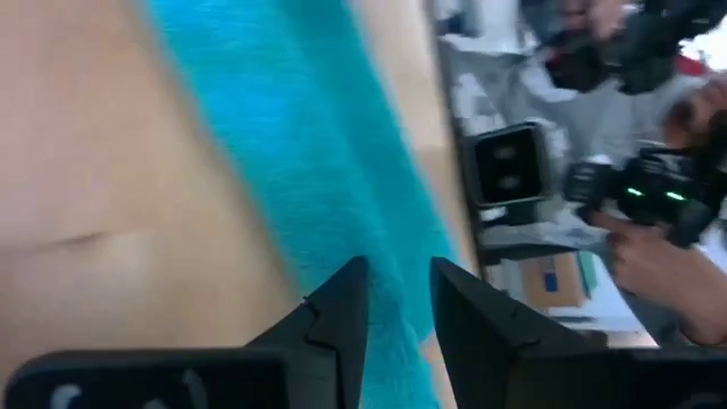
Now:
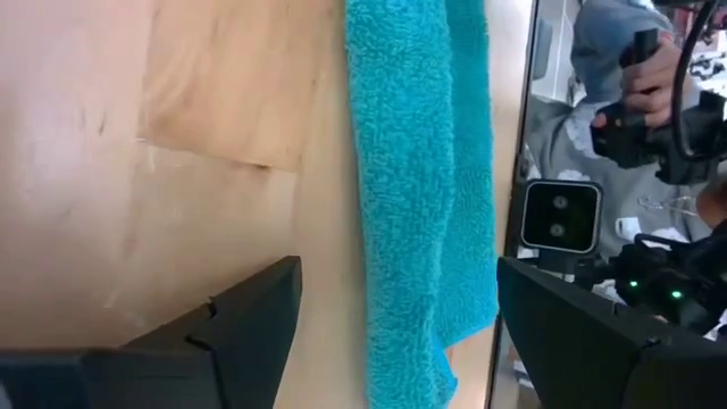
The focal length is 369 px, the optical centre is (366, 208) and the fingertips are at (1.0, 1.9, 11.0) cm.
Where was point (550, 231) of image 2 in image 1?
[499, 186]
